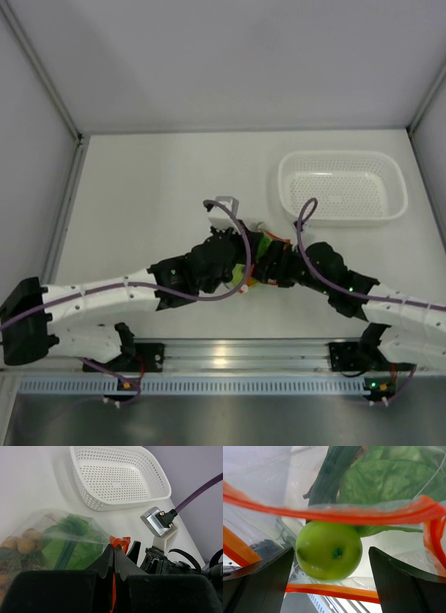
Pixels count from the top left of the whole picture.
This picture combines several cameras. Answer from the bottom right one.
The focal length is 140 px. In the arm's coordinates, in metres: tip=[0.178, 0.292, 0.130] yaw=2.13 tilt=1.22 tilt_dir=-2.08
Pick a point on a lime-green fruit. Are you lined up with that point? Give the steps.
Lime-green fruit: pixel (329, 550)
Spot straight below the gripper: (331, 549)
Error right in the picture ≈ 0.019 m
Error up in the picture ≈ 0.000 m
Picture right, in the arm's axes = (cos(yaw), sin(yaw)) = (cos(2.13), sin(2.13)) = (-0.531, 0.848)
Picture up, in the arm's axes = (-sin(yaw), cos(yaw)) = (-0.848, -0.531)
Move = error right · picture right + error up · picture up = 0.019 · (-0.531, 0.848) + 0.000 · (-0.848, -0.531) = (-0.010, 0.016) m
Goal = tip + move = (0.178, 0.292) + (-0.010, 0.016) = (0.168, 0.308) m
Length of the move = √((-0.010)² + 0.016²) = 0.019 m
Lined up (within 0.02 m)? 0.019 < 0.02, so yes
